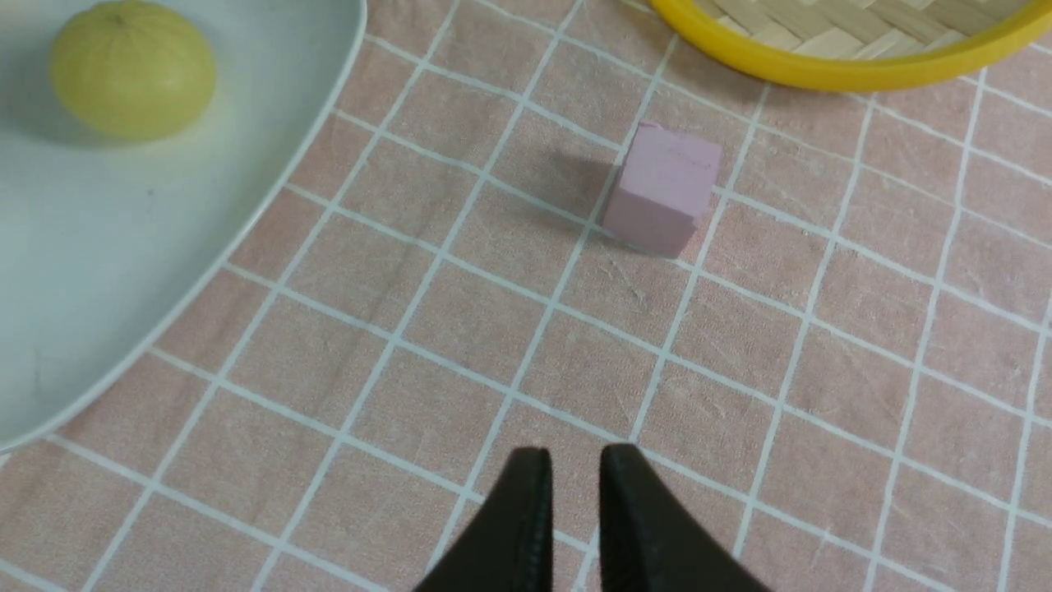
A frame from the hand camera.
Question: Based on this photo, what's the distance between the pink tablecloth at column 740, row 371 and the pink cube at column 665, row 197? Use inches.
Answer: 2.9

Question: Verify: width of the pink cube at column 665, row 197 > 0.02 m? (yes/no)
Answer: Yes.

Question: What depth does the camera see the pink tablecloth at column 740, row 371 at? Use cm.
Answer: 29.2

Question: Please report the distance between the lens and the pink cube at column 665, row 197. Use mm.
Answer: 278

